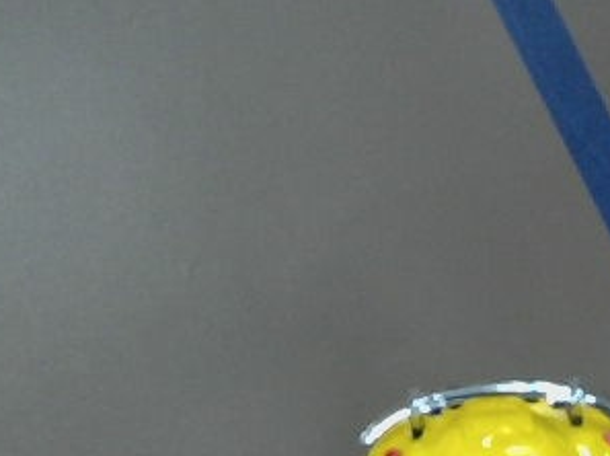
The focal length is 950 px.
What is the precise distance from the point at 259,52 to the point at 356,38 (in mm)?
18

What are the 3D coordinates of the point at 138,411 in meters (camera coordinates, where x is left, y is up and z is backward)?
(0.031, -0.034, -0.181)

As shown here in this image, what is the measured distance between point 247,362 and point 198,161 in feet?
0.13

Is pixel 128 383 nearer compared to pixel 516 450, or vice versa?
pixel 516 450

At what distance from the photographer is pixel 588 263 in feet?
0.58

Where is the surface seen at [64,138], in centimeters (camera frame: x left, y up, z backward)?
(4.4, 1.6, -18.5)

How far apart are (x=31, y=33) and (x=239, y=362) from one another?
7.1 centimetres

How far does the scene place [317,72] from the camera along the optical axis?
182 millimetres

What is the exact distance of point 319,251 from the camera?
0.18m

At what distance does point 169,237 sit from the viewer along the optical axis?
0.18 meters

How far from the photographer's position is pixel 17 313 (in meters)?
0.18

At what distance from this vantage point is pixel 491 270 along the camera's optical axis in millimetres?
177

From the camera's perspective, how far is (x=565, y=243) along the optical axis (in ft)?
0.58

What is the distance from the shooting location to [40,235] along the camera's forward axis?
0.18m

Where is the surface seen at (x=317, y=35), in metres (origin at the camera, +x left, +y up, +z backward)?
(-0.003, 0.036, -0.182)

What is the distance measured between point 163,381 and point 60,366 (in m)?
0.02

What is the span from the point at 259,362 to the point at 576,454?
66 mm

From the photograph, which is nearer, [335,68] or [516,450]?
[516,450]

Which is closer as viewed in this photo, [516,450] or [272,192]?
[516,450]

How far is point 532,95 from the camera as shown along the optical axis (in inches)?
7.01

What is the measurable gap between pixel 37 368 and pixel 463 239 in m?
0.08
